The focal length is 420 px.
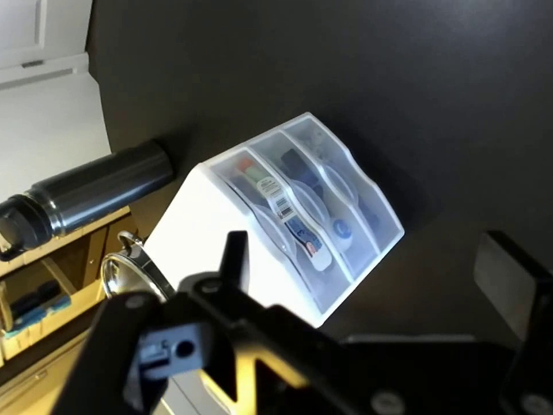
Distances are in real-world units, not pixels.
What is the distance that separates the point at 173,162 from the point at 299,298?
42.5 centimetres

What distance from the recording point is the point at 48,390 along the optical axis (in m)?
3.208

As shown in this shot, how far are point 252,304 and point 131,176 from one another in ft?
2.004

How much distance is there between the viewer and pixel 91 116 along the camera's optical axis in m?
2.087

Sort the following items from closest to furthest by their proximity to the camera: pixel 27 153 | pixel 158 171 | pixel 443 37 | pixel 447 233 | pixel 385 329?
pixel 443 37 → pixel 447 233 → pixel 385 329 → pixel 158 171 → pixel 27 153

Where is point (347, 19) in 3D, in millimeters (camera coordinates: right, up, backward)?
(67, 176, -396)

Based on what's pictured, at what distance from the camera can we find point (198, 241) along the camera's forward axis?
0.426m

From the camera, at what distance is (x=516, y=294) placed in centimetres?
13.1

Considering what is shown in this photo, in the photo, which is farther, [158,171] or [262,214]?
[158,171]

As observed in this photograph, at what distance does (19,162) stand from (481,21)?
6.480 feet

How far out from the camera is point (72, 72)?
2.152 m

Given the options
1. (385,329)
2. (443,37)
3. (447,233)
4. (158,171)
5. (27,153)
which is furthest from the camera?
(27,153)

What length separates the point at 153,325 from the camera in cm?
10.3

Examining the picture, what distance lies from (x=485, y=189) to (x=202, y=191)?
0.256 meters

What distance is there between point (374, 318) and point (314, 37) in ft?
1.150

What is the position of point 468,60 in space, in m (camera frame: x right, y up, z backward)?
(0.156, 0.120, -0.341)

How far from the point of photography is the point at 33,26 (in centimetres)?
181.4

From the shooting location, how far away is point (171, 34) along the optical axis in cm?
57.4

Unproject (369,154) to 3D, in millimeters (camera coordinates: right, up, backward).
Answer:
(99, 56, -446)

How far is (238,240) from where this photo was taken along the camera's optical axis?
5.81 inches

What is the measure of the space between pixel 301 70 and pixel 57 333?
11.050ft

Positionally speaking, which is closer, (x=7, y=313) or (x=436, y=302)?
(x=436, y=302)

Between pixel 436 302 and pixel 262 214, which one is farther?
pixel 436 302
